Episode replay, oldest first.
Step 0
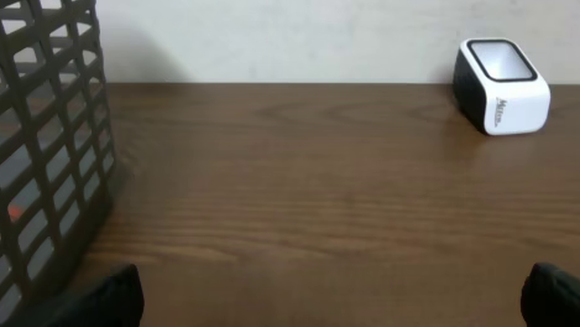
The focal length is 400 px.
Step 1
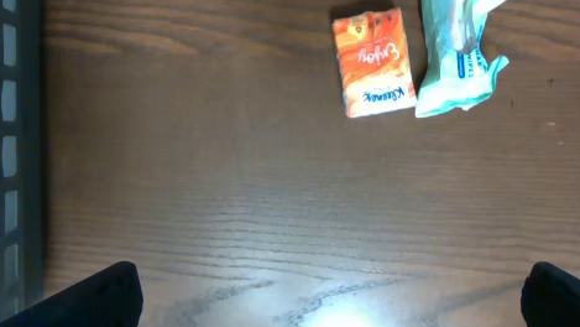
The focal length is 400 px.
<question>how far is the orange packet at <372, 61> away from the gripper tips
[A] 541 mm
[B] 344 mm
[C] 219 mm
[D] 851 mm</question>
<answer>[C] 219 mm</answer>
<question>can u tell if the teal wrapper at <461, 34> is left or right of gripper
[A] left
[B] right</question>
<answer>[B] right</answer>
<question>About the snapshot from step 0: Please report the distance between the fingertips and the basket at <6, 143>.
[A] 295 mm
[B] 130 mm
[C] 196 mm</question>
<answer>[C] 196 mm</answer>
